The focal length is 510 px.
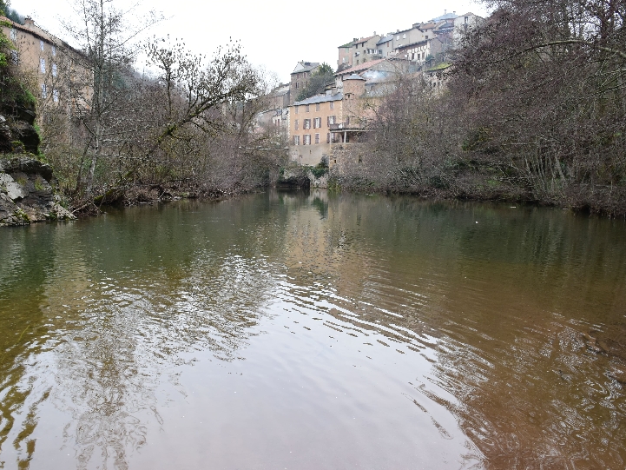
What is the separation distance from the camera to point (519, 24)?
1082 cm

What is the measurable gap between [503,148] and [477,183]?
783 cm

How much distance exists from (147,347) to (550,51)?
17.0 metres

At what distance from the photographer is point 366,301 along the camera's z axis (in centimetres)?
890

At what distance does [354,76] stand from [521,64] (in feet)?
196

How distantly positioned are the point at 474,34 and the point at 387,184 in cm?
3377

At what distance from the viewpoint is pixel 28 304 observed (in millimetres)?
7878

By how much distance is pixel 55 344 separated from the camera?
6228 millimetres

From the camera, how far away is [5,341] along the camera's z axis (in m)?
6.25

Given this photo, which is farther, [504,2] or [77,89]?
[77,89]

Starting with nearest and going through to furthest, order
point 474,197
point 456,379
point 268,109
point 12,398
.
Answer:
point 12,398 < point 456,379 < point 474,197 < point 268,109

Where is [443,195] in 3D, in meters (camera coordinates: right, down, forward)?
(10.06, -3.09, 39.80)

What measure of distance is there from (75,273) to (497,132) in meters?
20.0

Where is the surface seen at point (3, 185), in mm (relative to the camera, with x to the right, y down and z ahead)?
(-11117, -1774, 17592)

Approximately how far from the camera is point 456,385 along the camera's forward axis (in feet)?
18.3

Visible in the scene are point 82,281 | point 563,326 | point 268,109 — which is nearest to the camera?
point 563,326

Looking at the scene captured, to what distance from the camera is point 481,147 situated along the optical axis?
3613 cm

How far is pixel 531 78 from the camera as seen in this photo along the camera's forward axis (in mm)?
11671

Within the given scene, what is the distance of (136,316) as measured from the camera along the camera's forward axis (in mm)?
7481

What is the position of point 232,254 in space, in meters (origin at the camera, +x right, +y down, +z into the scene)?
(-2.12, 0.52, 13.12)

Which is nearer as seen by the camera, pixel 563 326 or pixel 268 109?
pixel 563 326

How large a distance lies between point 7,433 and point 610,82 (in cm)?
1390

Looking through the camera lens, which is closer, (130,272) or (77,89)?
(130,272)
